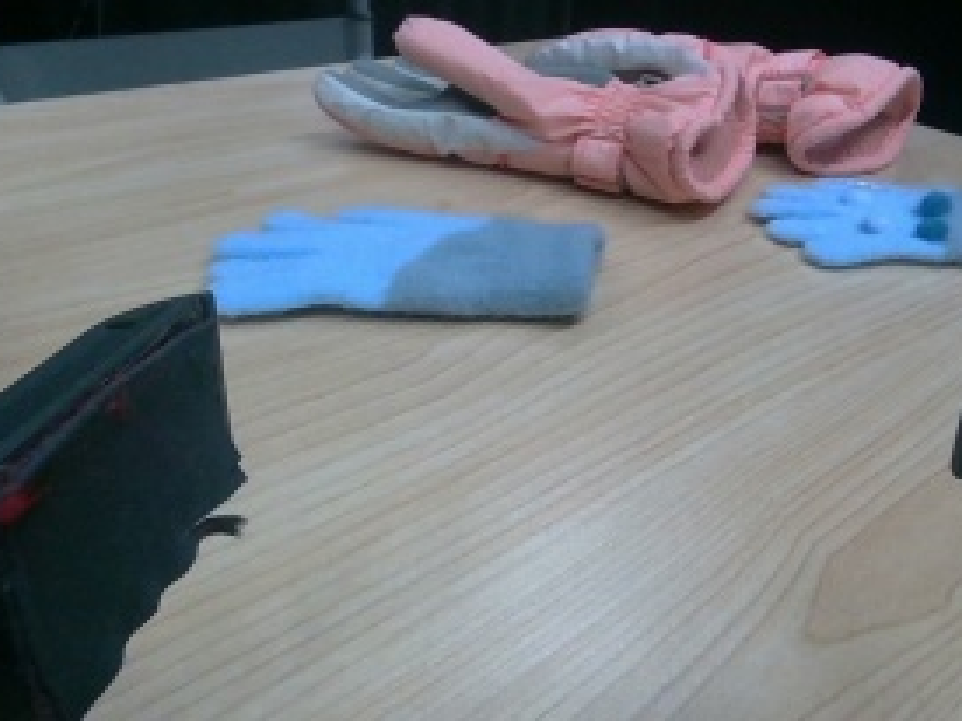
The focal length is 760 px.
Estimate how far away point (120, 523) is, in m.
0.070
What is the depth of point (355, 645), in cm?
14.6
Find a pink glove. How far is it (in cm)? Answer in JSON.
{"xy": [652, 138], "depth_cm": 30.9}
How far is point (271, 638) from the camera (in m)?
0.146
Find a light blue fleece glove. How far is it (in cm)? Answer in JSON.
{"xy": [858, 222], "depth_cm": 31.6}
